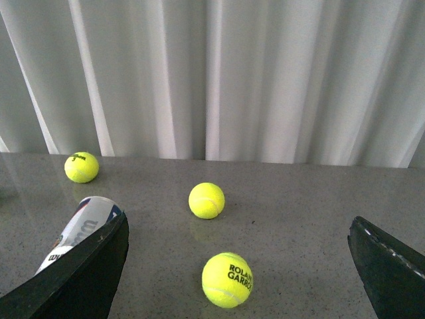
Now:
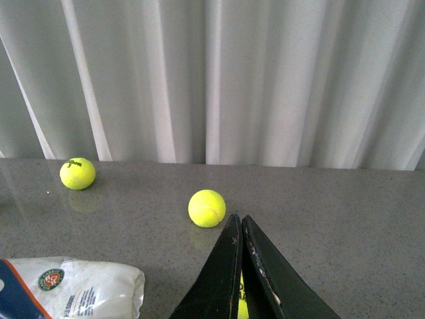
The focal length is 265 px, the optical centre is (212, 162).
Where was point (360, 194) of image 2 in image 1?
[354, 189]
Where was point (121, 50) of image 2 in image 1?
[125, 49]
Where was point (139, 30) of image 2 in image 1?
[142, 29]
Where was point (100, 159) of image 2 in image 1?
[103, 155]
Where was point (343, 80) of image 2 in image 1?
[339, 79]
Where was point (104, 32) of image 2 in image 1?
[109, 30]
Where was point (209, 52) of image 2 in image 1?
[210, 51]
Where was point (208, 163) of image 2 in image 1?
[207, 159]
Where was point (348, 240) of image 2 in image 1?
[342, 232]
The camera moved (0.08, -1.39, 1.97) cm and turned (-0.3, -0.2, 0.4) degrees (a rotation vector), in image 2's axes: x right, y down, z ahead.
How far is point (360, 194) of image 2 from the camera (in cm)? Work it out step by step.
Match in image 1: (354, 189)
Lens distortion: small
Without the rotation = (354, 189) rotated by (0.3, 0.2, -0.4) degrees = (355, 187)
Disparity in y = 187 - 194 = -7 px, too small to triangulate
Depth ≈ 59.2 cm
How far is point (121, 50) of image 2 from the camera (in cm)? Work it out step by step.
Match in image 1: (125, 49)
Lens distortion: small
Without the rotation = (125, 49) rotated by (0.3, 0.2, -0.4) degrees = (125, 48)
Disparity in x = 125 - 121 = 4 px, too small to triangulate
Depth ≈ 55.8 cm
